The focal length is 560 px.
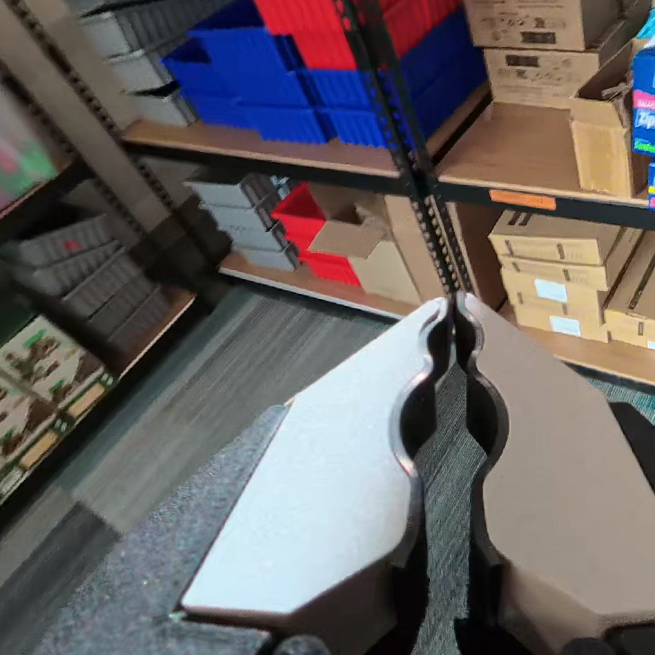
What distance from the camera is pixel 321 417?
9.6 centimetres

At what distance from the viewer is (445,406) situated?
154.4 cm

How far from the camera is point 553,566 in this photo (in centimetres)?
6.3

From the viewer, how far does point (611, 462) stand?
75 millimetres

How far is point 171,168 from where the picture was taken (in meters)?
2.221

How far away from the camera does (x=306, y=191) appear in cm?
192.3

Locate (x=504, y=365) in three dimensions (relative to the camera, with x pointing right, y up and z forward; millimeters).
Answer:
(34, -7, 101)

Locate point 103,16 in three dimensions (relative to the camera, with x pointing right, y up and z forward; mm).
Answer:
(-557, 825, 1710)

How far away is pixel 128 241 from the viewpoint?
2130 mm

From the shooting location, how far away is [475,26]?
1205 millimetres

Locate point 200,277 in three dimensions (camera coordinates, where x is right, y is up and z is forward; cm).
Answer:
(-47.9, 20.3, 251.7)

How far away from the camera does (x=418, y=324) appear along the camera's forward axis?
0.387 ft
